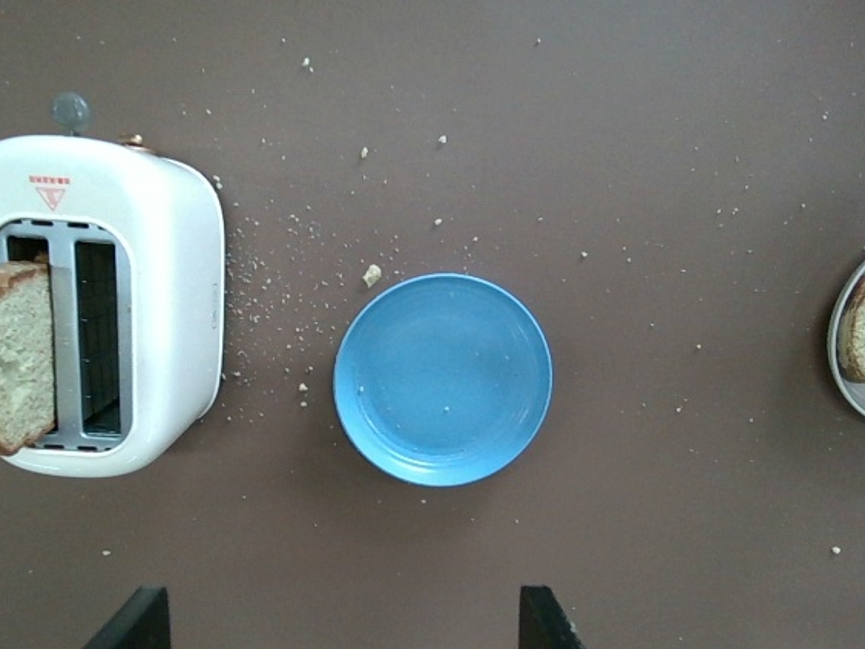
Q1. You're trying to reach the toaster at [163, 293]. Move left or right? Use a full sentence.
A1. From the hand's current position, the toaster at [163, 293] is to the left.

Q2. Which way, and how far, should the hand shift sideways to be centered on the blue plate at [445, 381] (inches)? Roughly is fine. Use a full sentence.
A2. Laterally, the blue plate at [445, 381] lies away from the gripper tips by 3 inches to the right.

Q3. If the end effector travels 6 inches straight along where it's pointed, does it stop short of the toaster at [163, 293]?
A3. Yes.

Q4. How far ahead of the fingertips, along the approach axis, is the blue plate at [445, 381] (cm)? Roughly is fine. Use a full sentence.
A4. For the fingertips to be even with the blue plate at [445, 381], the arm must advance 39 centimetres.

